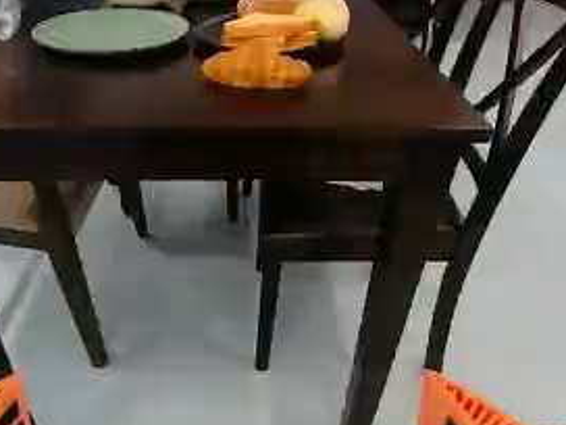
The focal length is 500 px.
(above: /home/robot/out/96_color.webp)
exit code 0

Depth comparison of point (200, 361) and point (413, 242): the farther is point (200, 361).
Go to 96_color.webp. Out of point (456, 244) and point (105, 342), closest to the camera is point (456, 244).
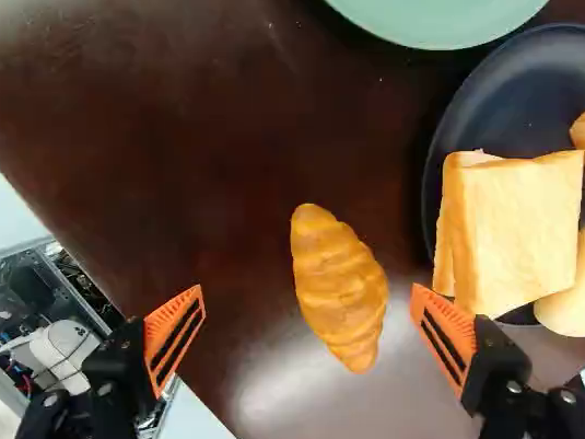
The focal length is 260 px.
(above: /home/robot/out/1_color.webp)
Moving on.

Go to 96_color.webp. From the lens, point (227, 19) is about 90.5 cm away.
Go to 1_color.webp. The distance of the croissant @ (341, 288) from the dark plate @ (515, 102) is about 20.8 cm.
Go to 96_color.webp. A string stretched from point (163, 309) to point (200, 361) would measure 20.0 cm.
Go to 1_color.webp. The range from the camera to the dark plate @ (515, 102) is 20.3 cm.
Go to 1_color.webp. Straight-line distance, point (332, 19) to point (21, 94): 21.1 cm.
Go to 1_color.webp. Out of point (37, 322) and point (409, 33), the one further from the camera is point (37, 322).
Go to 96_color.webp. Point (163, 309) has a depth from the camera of 125.0 cm.
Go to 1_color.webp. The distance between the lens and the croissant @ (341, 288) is 17.3 cm.
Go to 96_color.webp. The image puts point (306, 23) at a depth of 78.3 cm.
